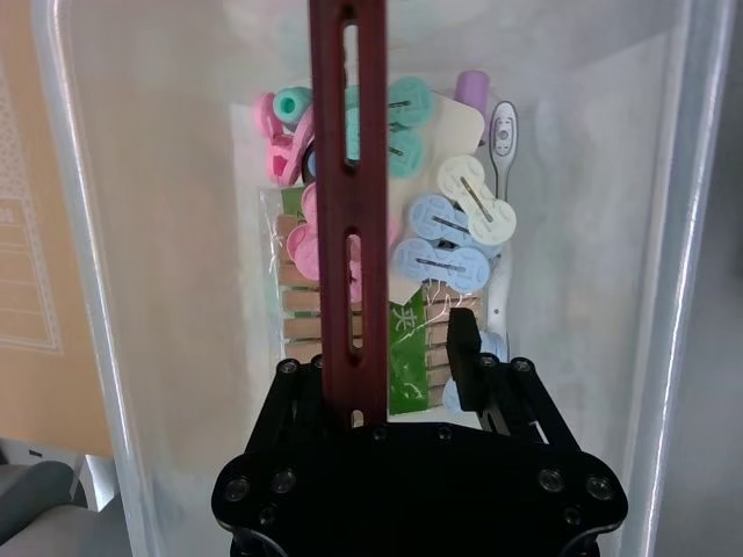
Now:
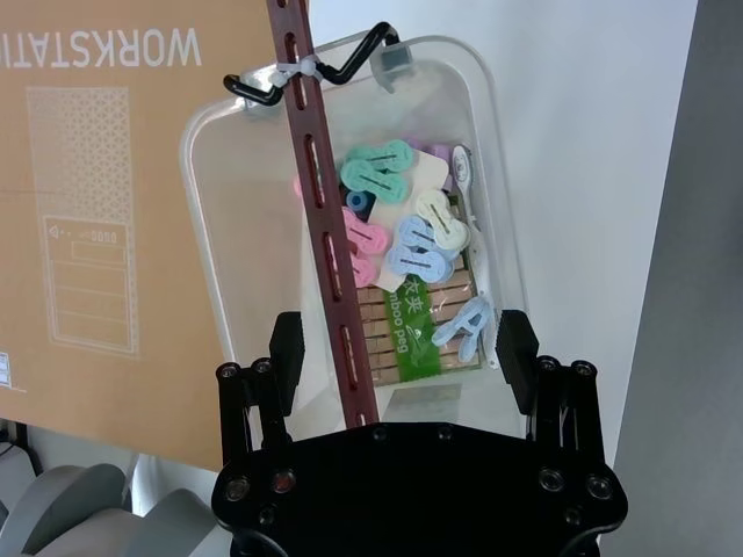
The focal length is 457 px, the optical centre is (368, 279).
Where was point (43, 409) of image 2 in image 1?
out of view
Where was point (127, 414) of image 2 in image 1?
[59, 414]
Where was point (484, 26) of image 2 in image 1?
out of view
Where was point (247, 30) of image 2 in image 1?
out of view
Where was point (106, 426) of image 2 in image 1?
[38, 427]
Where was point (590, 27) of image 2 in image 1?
out of view
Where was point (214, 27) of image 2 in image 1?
out of view
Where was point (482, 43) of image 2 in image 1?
out of view
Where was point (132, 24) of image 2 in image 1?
out of view
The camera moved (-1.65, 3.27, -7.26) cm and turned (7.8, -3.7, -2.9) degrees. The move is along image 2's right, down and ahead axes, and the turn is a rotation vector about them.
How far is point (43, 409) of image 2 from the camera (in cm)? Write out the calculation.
Match in image 1: out of view, so can't triangulate
Depth ≈ 62.8 cm
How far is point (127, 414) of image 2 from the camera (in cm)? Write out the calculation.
Match in image 1: (59, 414)
Lens distortion: small
Corrected for the turn = (59, 414) rotated by (-7.8, 3.7, 2.9) degrees = (79, 462)
Disparity in x = 79 - 127 = -48 px
Pixels from centre = 79 - 368 = -289 px
Depth = (focal length × move right - pixels from centre × move ahead) / disparity = (457 × (-1.65) - (-289) × (-7.26)) / (-48) = (-754.05 - 2098.14) / (-48) = -2852.19 / (-48) = 59.4 cm
